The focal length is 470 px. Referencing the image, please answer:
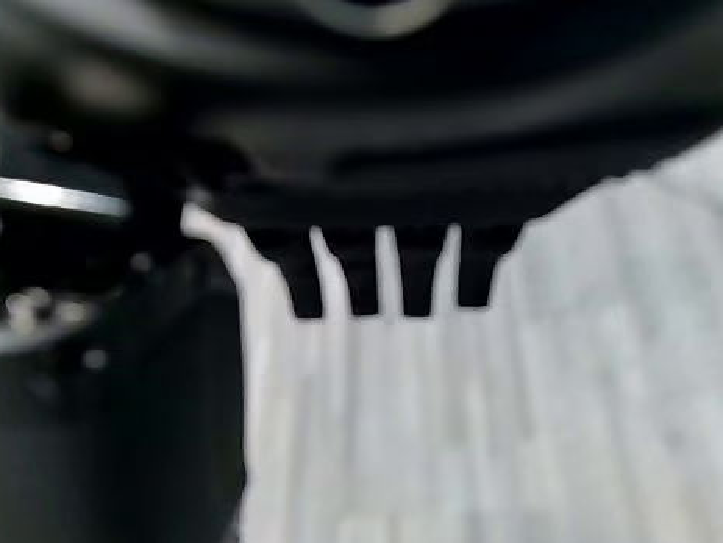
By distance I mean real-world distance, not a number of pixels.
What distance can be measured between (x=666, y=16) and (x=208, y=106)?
0.047 m

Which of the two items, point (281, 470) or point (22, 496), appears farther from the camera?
point (281, 470)

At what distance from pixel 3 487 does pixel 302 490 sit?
872mm

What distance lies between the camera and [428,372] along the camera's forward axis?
0.820 meters

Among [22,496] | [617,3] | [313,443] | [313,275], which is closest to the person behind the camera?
[617,3]

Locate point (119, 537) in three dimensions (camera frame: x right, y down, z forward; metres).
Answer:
(-0.039, 0.043, 0.077)

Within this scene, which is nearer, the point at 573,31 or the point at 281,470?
the point at 573,31

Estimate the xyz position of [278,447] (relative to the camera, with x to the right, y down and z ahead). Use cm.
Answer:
(-16.4, 35.1, 93.0)

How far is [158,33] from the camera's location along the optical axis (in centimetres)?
5.0

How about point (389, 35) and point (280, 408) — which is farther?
point (280, 408)

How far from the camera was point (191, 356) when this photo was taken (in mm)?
83

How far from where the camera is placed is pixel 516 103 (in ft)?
0.178

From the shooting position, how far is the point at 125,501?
0.251ft

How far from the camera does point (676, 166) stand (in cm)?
72.1

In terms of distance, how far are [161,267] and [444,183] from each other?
4.6 centimetres

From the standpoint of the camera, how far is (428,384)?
809mm

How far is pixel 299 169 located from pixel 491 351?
0.755 metres

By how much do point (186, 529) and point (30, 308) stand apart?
47 mm

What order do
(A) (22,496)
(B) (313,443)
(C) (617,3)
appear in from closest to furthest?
(C) (617,3) < (A) (22,496) < (B) (313,443)

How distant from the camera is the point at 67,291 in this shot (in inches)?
3.14

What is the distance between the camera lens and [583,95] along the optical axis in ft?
0.175

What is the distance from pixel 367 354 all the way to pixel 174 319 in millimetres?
845

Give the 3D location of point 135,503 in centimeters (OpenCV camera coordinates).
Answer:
(-3.7, 3.8, 7.8)
